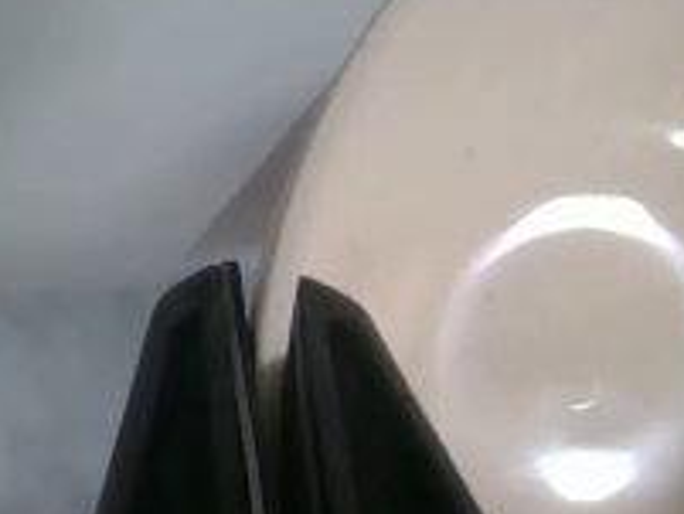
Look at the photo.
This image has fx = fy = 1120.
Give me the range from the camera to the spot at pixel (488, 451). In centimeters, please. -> About 17.4 cm.
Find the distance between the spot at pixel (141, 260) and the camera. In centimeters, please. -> I'd estimate 65.9 cm.
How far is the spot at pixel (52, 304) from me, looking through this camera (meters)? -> About 0.776 m.
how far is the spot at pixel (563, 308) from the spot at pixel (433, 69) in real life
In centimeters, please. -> Approximately 5.5 cm.
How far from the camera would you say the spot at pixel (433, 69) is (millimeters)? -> 141 mm or so.
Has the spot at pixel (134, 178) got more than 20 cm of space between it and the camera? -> Yes
